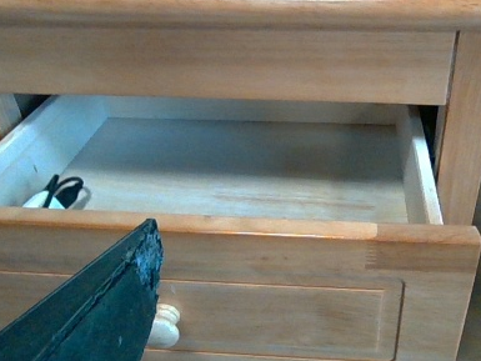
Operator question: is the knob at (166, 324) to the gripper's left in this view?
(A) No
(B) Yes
B
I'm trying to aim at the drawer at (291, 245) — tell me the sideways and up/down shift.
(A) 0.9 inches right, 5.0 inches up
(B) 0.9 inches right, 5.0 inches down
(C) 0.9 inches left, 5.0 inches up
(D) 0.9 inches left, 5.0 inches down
D
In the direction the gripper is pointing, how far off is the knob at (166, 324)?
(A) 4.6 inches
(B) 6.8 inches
A
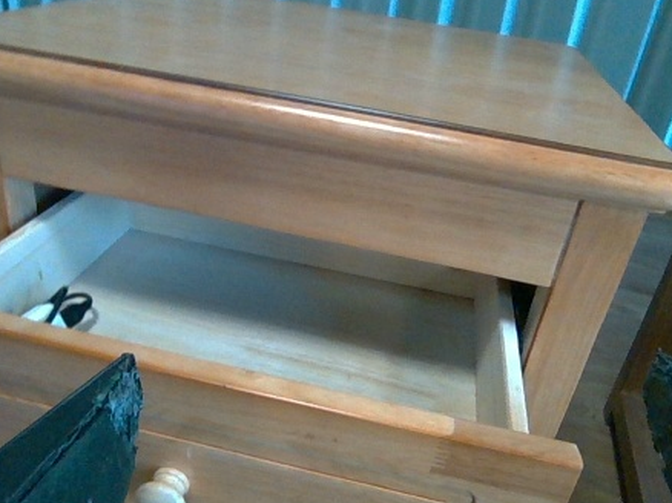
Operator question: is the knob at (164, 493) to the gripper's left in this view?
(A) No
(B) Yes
B
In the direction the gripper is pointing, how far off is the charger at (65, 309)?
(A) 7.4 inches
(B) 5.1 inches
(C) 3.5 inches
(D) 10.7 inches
D
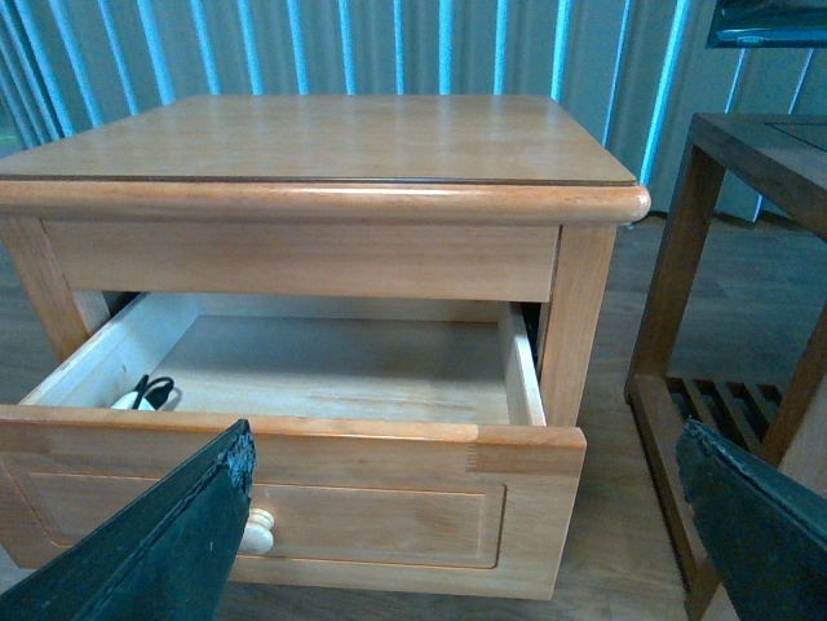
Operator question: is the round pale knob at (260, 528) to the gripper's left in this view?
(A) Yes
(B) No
A
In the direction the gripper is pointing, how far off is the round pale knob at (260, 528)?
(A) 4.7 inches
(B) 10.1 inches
A
